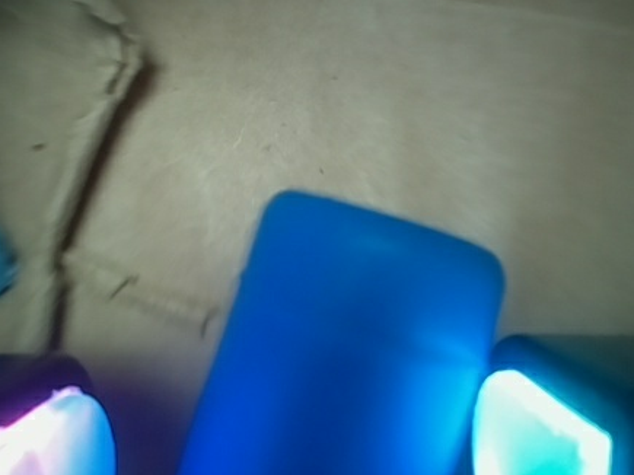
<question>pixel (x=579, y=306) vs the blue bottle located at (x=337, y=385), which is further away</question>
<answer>It would be pixel (x=579, y=306).</answer>
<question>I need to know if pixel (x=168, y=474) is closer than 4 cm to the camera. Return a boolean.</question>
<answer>false</answer>
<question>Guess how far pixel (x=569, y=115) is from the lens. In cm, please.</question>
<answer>Close to 8.7 cm.</answer>
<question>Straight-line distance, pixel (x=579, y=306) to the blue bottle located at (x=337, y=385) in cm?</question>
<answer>It comes to 5.2 cm.</answer>
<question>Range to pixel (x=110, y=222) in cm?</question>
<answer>It's 8.2 cm away.</answer>
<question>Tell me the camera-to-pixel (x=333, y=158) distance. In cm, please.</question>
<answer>8.5 cm from the camera.</answer>
